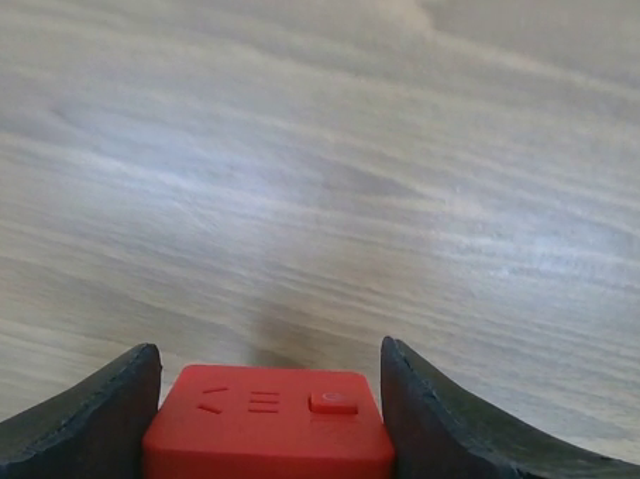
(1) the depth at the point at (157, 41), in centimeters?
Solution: Roughly 22.9cm.
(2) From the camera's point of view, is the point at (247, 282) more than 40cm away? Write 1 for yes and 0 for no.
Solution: 0
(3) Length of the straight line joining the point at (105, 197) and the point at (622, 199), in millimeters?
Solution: Roughly 207mm.
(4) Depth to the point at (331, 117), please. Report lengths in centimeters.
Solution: Roughly 22.6cm.
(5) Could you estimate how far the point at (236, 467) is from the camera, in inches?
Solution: Roughly 4.8in.
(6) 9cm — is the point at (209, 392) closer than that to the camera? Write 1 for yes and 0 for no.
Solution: 0
